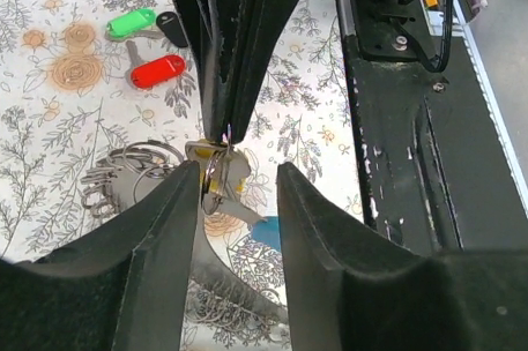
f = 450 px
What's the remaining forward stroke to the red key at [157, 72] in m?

roughly 0.188 metres

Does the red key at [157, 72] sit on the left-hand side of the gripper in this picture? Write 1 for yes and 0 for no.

1

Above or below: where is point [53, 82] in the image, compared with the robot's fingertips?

above

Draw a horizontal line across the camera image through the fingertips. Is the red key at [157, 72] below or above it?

above

